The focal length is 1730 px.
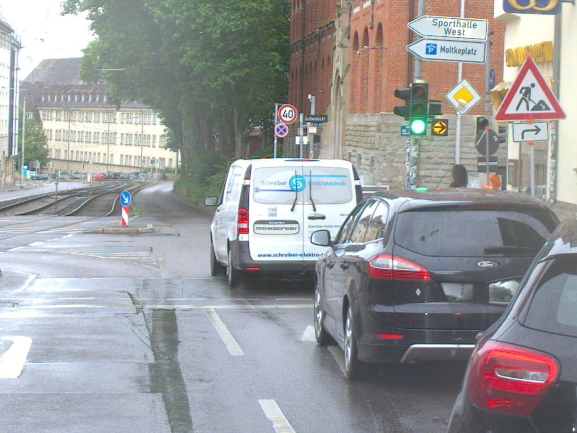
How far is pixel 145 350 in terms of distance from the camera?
15.6 m

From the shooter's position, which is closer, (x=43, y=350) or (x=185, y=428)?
(x=185, y=428)

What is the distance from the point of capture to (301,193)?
927 inches

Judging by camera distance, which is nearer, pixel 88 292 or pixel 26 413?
pixel 26 413

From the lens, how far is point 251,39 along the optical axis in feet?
249

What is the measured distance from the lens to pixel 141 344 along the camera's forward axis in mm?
16451

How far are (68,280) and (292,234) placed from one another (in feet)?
14.3

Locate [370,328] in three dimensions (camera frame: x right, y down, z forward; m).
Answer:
(0.58, 0.79, 12.25)

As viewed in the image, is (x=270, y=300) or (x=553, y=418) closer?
(x=553, y=418)

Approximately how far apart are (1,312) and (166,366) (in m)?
5.93

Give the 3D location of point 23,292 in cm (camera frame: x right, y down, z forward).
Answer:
(-366, 104, 2385)

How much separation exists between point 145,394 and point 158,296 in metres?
10.7

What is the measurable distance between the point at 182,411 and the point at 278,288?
11.9 m

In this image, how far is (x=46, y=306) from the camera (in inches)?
833

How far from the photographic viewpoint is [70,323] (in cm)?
1890

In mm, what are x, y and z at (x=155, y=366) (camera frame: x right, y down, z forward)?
(-1102, 1232, 14332)

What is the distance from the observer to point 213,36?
79.8 m

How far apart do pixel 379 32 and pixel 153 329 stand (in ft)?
140

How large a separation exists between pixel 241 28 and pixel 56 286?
2013 inches

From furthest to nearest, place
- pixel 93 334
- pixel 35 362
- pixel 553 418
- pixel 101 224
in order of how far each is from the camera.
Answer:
pixel 101 224 → pixel 93 334 → pixel 35 362 → pixel 553 418

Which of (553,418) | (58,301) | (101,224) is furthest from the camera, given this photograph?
(101,224)

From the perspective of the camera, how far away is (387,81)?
56.6 meters

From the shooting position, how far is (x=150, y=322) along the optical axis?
19013mm
